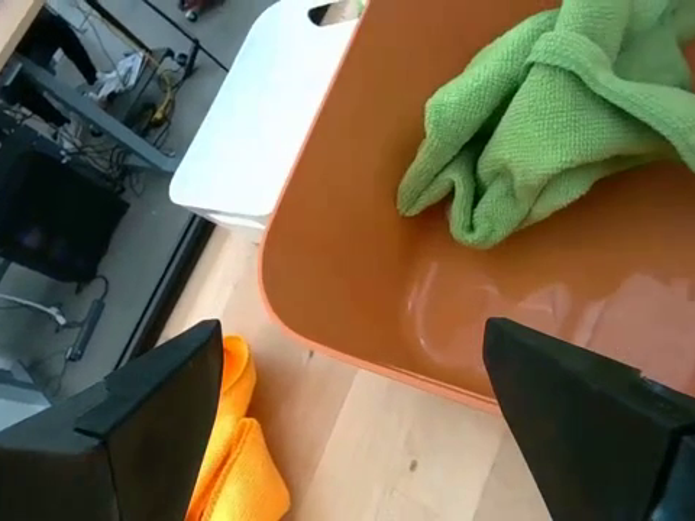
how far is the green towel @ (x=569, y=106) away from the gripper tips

16.6 cm.

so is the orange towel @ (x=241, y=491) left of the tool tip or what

Yep.

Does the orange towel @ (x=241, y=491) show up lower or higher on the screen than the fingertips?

Lower.

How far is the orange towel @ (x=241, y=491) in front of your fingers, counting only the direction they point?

11.0 cm.

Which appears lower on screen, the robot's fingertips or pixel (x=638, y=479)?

Pixel (x=638, y=479).

